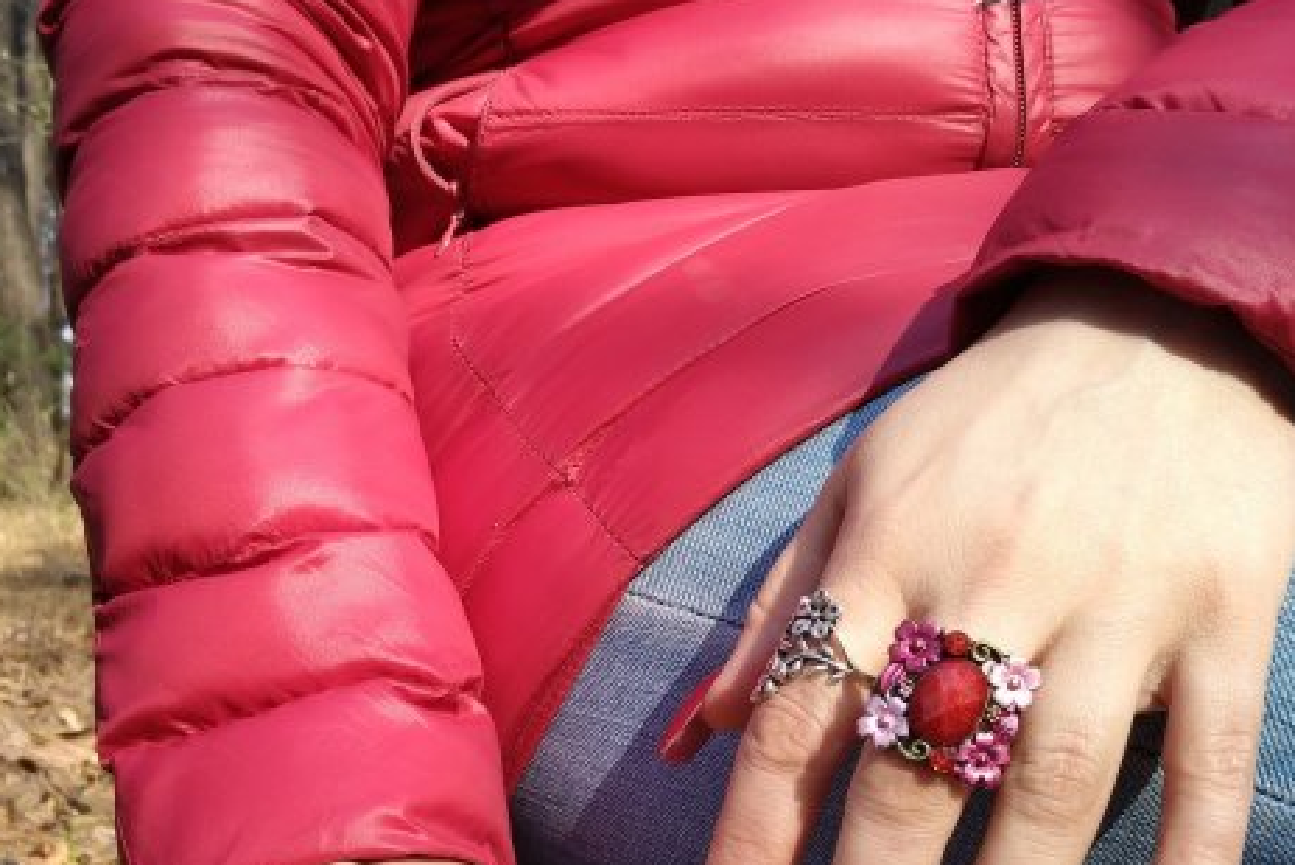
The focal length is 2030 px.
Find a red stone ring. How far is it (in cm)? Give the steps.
Pixel: (949, 704)
Edge pixels: (879, 676), (1016, 732)
Size in the image = sqrt((1016 - 879)^2 + (732 - 676)^2) = 148 px
Actual size ≈ 2.2 cm
Depth = focal length * actual size / size in the image = 2030 * 2.2 / 148 = 30.2 cm
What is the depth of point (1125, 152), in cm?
34.4
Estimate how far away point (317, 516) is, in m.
0.397
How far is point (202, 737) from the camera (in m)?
0.384
